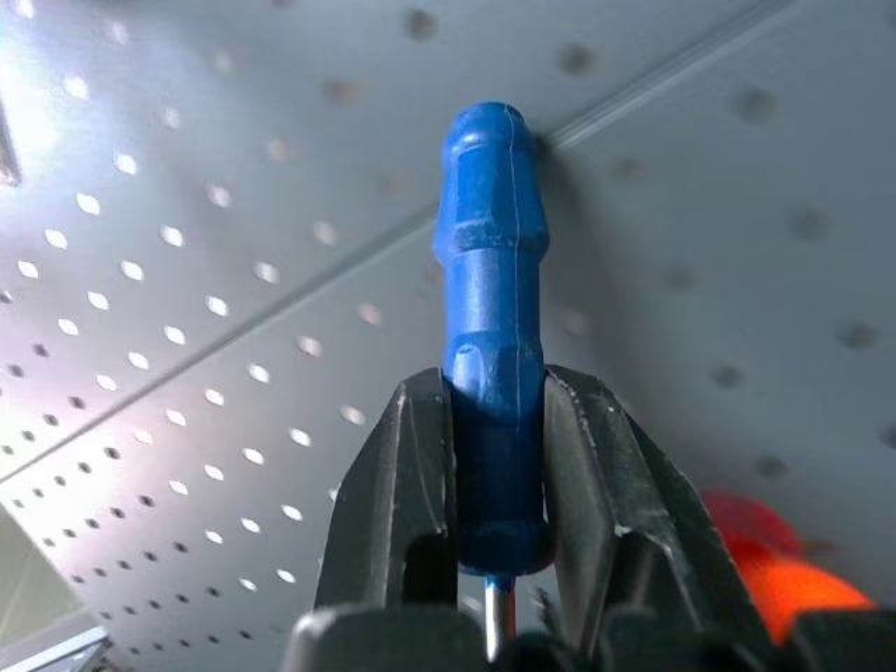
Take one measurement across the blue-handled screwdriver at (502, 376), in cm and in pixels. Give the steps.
Real size ≈ 1.7 cm
Endpoints: (444, 377), (543, 376)
Size in the image = √((543 - 444)² + (377 - 376)²) = 99 px
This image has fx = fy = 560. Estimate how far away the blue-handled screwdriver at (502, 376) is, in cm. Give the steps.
Depth = focal length × real size / size in the image = 560 × 1.7 / 99 = 9.6 cm
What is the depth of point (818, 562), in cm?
12.7
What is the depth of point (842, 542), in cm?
12.2
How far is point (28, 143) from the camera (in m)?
0.17
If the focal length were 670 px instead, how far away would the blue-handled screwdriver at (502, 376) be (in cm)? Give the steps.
Depth = focal length × real size / size in the image = 670 × 1.7 / 99 = 11.5 cm
